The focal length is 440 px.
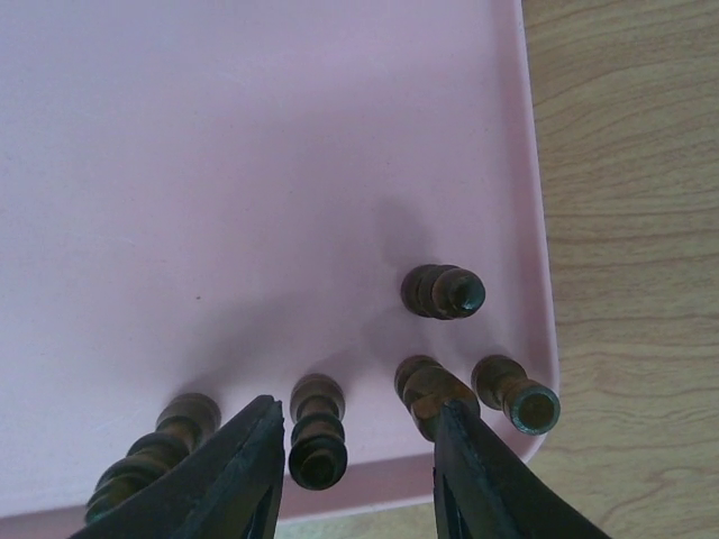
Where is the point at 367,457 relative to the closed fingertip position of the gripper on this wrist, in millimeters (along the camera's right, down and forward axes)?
(1, 27, 47)

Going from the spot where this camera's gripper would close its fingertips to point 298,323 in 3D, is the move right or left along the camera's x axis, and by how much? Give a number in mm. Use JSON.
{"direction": "left", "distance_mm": 21}

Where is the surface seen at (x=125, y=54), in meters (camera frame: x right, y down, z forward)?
(-0.073, -0.066, 0.135)

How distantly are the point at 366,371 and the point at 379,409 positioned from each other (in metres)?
0.01

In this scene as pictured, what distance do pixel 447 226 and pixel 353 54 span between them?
63 millimetres

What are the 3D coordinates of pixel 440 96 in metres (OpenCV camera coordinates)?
(0.026, -0.056, 0.143)

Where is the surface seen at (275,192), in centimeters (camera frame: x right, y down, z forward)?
(-2.7, -2.4, 13.9)

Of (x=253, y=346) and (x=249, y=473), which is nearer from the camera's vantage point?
(x=249, y=473)

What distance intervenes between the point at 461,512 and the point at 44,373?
12.8 centimetres

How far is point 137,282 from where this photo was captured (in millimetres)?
136

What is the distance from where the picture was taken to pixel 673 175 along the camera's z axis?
0.15 meters

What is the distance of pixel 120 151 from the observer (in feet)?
0.44

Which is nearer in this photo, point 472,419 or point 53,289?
point 472,419

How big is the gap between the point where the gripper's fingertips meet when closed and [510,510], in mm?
45

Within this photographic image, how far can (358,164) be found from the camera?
0.463ft

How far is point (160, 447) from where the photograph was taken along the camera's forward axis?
0.10 metres

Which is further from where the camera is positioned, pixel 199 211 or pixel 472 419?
pixel 199 211

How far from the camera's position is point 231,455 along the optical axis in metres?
0.07

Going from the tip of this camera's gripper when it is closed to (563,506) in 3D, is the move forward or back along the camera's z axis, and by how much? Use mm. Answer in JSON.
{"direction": "back", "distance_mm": 40}

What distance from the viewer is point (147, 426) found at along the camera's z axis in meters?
0.14

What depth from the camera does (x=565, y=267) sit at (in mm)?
150

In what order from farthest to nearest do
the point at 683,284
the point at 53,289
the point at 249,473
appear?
the point at 683,284 > the point at 53,289 > the point at 249,473

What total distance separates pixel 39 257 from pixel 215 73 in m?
0.08

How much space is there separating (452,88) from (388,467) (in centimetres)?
12.5

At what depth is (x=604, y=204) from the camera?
151 mm

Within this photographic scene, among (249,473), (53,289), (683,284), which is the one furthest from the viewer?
(683,284)

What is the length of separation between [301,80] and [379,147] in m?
0.03
